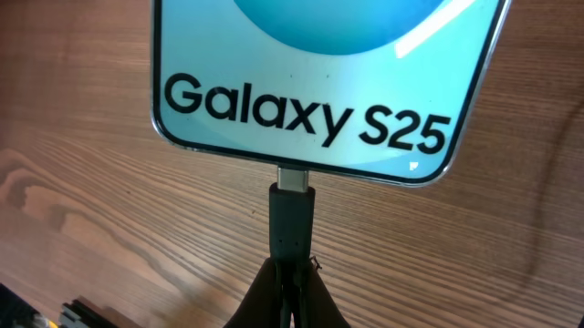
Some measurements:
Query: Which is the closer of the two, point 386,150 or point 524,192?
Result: point 386,150
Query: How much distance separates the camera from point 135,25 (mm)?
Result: 421 mm
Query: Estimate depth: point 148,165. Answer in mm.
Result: 392 mm
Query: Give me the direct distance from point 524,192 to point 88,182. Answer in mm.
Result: 528 mm
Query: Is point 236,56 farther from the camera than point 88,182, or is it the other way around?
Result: point 88,182
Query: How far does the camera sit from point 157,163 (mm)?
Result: 386 mm
